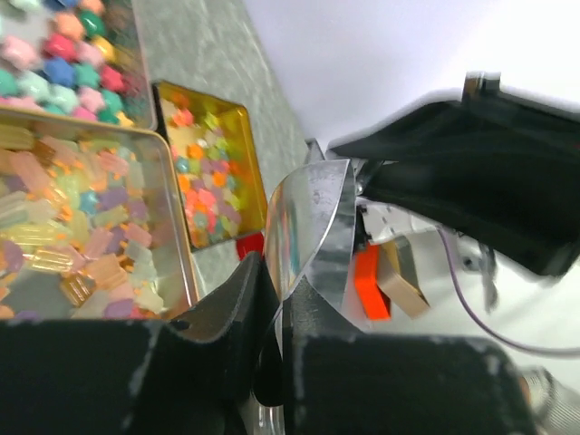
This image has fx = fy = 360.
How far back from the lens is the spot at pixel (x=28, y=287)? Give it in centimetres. approx. 24.2 cm
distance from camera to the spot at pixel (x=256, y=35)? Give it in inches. approx. 26.7 in
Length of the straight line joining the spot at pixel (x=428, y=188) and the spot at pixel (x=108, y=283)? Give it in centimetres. approx. 26.0 cm
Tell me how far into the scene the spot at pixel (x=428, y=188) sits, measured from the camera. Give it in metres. approx. 0.182 m
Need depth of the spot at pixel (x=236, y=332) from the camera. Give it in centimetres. approx. 6.9 cm
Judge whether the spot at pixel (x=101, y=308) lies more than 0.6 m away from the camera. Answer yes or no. no
